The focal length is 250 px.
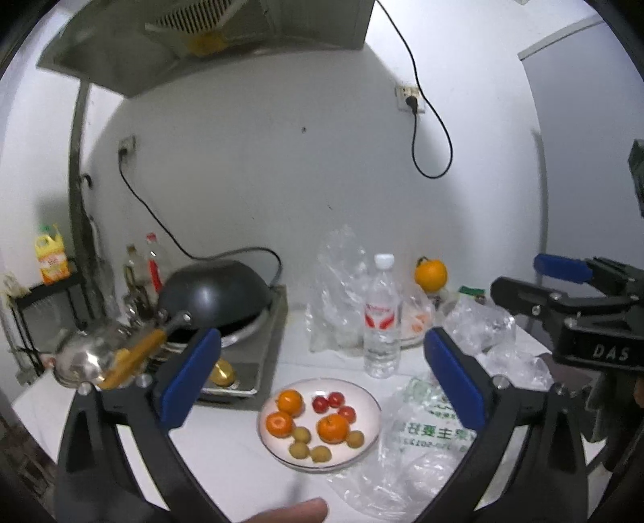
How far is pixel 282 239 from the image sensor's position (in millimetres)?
712

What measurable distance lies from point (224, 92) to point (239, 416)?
85.3 centimetres

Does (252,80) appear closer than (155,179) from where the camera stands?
Yes

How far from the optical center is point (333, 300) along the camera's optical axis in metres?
0.482

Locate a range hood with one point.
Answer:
[201,36]

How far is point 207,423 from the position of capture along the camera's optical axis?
0.305 m

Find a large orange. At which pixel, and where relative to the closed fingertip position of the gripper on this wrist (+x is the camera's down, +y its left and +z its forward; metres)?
[430,274], offset (0.005, -0.295, 0.478)

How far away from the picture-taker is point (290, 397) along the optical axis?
318mm

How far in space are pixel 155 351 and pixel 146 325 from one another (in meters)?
0.160

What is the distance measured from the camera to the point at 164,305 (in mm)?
451

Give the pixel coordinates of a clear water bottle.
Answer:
(381,317)

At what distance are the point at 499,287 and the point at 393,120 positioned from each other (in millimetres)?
672

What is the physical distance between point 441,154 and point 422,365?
59.8 centimetres

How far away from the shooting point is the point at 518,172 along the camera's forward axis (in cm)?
63.5

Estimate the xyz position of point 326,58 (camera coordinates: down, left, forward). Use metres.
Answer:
(-0.630, -0.021, 0.578)

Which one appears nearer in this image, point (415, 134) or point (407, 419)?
point (407, 419)

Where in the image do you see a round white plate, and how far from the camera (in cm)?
[372, 406], 31.0 cm

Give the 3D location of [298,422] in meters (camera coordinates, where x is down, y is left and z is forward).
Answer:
(0.244, 0.032, 0.312)

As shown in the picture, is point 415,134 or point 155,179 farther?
point 155,179

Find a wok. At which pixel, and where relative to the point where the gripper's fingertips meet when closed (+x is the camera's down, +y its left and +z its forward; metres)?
(213, 290), offset (0.028, 0.220, 0.343)

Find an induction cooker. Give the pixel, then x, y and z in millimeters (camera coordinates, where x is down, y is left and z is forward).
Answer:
[257,354], at (160, 105, 386)

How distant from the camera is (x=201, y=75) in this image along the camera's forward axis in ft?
1.928

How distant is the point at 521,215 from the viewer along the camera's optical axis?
0.669m
